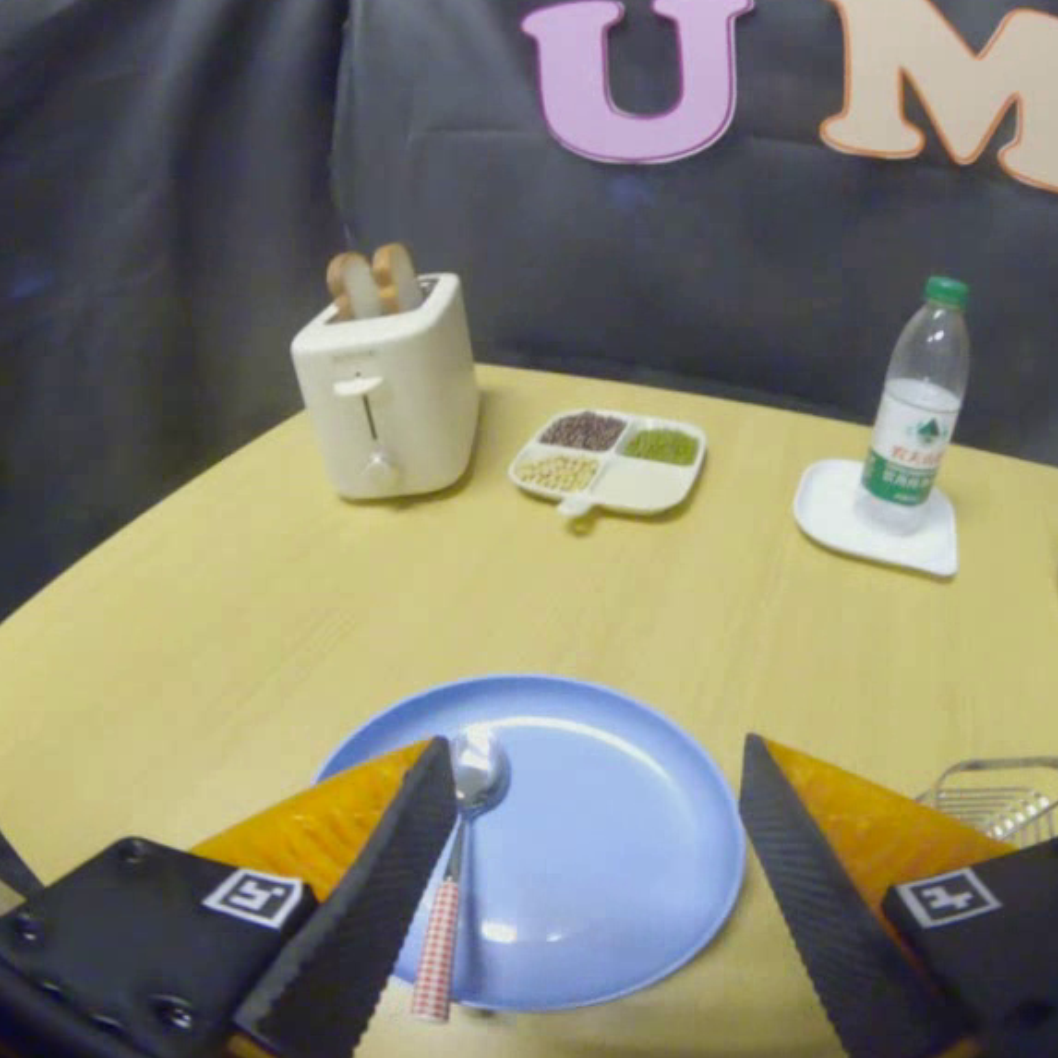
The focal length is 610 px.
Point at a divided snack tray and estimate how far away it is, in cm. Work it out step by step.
Pixel: (593, 477)
Endpoints: (510, 462), (702, 462)
Size in pixels = 702 - 510 = 192 px
Actual size ≈ 17.4 cm
Distance from the camera = focal length × actual size / size in pixels = 610 × 17.4 / 192 = 55.3 cm
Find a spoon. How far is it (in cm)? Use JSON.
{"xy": [479, 759], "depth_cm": 28.6}
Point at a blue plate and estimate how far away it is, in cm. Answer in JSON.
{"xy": [601, 874], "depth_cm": 23.6}
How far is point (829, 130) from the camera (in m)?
0.490
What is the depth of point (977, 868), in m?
0.065
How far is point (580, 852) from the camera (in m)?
0.246
